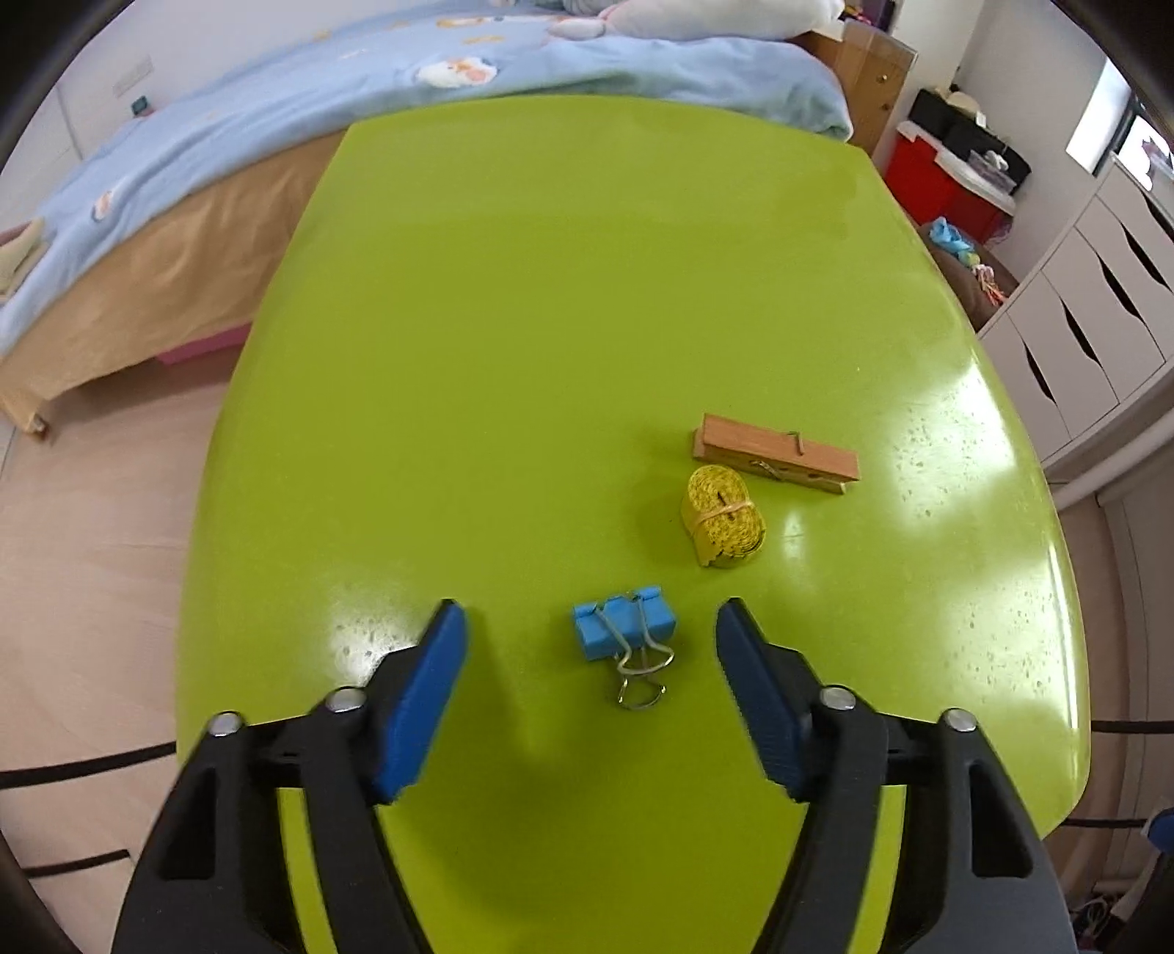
Seen from the camera, the offset of the yellow roll @ (723, 521) from the wooden clothespin @ (764, 452) is 1.7 cm left, 2.1 cm down and 1.2 cm back.
the on-screen vertical direction for getting the wooden clothespin to the blue binder clip is down
